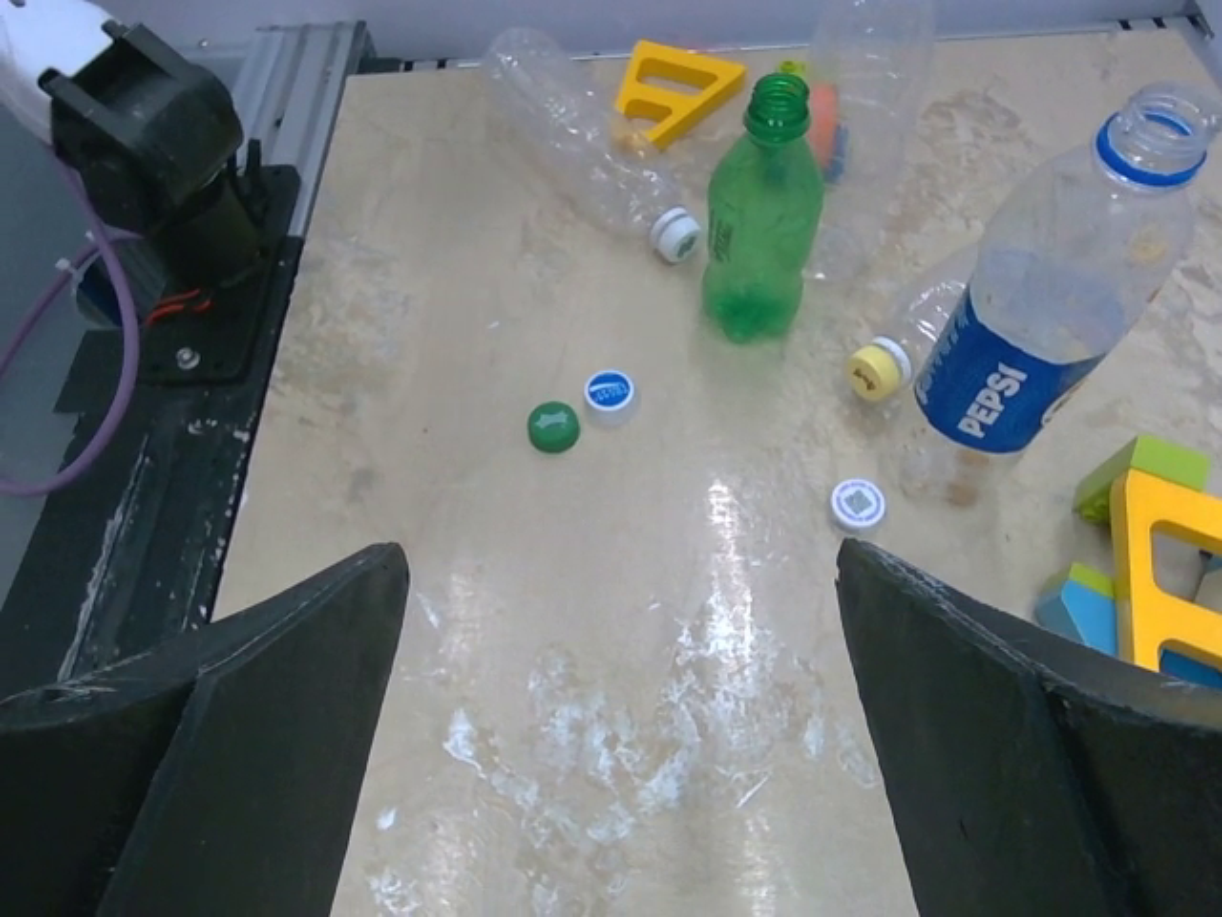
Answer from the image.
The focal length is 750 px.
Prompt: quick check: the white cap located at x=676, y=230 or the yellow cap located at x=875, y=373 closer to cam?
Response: The yellow cap.

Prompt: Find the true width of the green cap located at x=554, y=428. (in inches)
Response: Roughly 1.2 inches.

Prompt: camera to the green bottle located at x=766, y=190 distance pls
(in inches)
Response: Roughly 14.7 inches.

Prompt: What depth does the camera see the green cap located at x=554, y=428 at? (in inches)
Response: Roughly 17.0 inches.

